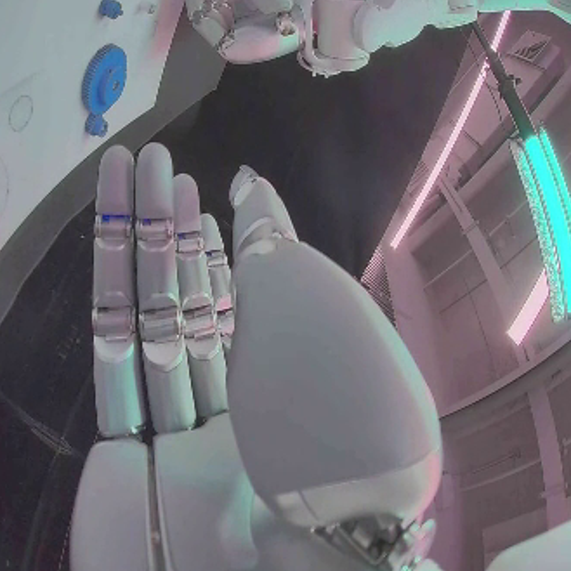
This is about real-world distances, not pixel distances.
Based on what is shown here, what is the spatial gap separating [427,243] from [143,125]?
322.0 centimetres

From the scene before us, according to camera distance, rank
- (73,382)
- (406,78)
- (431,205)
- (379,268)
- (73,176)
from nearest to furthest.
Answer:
(73,176) < (73,382) < (406,78) < (379,268) < (431,205)

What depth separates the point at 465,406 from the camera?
50.79 inches

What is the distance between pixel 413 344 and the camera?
1.718m

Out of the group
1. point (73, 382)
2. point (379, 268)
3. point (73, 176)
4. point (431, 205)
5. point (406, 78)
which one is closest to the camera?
point (73, 176)

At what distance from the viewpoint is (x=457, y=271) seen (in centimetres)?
229.3

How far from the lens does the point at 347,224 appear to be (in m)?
1.144

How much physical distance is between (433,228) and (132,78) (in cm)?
318.5

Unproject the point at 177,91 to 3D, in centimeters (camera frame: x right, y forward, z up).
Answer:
(-22.3, 38.8, 32.3)

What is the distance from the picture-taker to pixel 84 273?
22.42 inches

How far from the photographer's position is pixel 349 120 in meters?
0.924

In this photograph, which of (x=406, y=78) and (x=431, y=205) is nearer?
(x=406, y=78)

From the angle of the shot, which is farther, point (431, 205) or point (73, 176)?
point (431, 205)

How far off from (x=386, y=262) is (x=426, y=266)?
983mm

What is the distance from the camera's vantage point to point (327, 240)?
116.6cm

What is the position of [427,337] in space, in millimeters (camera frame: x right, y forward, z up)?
(1325, 1953, -403)

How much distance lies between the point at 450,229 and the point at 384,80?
7.557ft

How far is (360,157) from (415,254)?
7.646 ft

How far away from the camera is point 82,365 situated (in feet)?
1.776

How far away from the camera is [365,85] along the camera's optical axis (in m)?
0.862

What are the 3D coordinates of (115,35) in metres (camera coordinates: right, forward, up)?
(-0.168, 0.140, 0.197)

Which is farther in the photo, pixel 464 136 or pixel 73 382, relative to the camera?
pixel 464 136

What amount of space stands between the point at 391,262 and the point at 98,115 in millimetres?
2374
